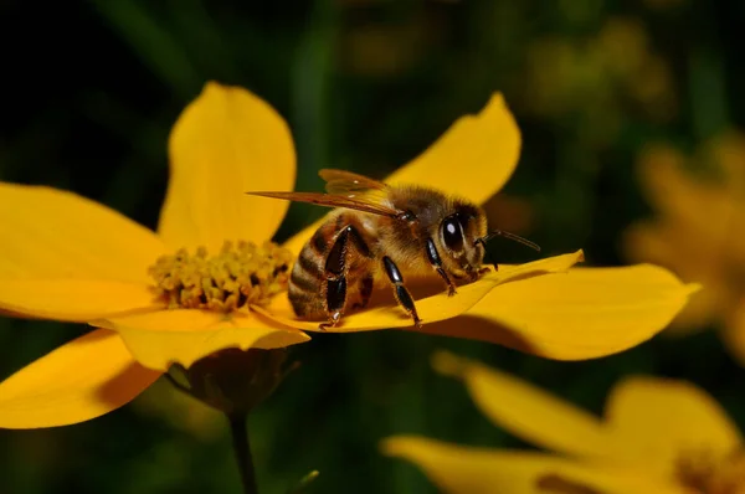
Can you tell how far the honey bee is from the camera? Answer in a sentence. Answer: The depth is 10.7 cm.
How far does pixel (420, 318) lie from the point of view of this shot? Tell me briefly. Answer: Depth: 9.5 cm.
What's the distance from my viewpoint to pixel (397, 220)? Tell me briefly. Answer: Looks like 10.6 cm.
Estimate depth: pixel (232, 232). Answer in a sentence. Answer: Pixel (232, 232) sits about 11.4 cm away.
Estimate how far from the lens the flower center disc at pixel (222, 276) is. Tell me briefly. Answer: Roughly 10.5 cm.
